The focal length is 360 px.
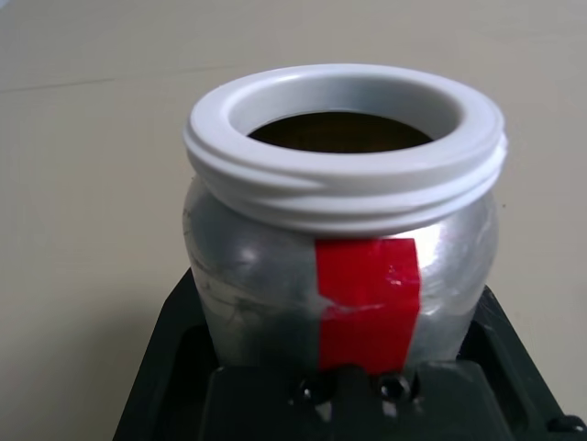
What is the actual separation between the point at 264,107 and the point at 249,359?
0.197 ft

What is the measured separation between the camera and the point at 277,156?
0.062m

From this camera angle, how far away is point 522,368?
0.072m

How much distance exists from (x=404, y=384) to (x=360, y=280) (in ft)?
0.062

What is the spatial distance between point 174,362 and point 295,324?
0.031 metres

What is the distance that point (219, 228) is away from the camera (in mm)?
67

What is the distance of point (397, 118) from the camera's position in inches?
3.63

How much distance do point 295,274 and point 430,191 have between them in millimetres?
27

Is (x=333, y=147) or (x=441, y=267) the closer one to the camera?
(x=441, y=267)

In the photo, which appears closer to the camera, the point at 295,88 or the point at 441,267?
the point at 441,267

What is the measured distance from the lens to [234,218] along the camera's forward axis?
0.218 ft

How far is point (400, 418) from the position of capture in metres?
0.055

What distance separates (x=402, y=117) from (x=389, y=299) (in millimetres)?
51

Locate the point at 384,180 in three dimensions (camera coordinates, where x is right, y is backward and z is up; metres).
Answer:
(0.014, -0.059, 0.007)

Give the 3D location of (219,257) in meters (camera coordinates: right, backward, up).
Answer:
(-0.014, -0.067, -0.006)

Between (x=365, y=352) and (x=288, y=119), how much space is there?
0.203ft

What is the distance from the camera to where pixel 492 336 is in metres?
0.078

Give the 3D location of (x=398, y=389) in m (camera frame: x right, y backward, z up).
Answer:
(0.017, -0.060, -0.028)

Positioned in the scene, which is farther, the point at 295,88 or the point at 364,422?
the point at 295,88

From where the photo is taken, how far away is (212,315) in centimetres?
7.3

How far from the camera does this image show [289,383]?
0.061 meters
